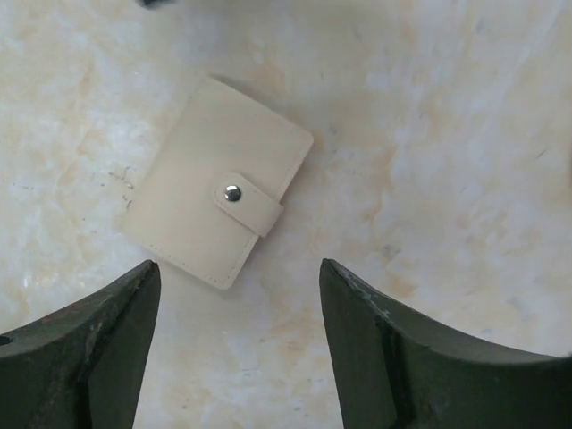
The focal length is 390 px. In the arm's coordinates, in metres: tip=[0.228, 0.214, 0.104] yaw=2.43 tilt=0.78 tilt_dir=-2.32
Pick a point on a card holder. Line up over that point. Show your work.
Card holder: at (206, 207)
Spot straight below the gripper: (236, 241)
Offset right in the picture ≈ -0.018 m
Offset up in the picture ≈ 0.019 m
Picture right, in the arm's axes = (cos(yaw), sin(yaw)) = (cos(2.43), sin(2.43)) = (-0.757, 0.653)
Picture up, in the arm's axes = (-sin(yaw), cos(yaw)) = (-0.653, -0.757)
Move = offset right × picture right + offset up × picture up = -0.018 × (-0.757, 0.653) + 0.019 × (-0.653, -0.757) = (0.001, -0.026) m
Target = tip + move = (0.228, 0.214) + (0.001, -0.026) = (0.229, 0.188) m
Length of the move = √(0.001² + (-0.026)²) = 0.026 m
Lined up before the move (within 0.02 m)? 0.026 ≥ 0.02, so no
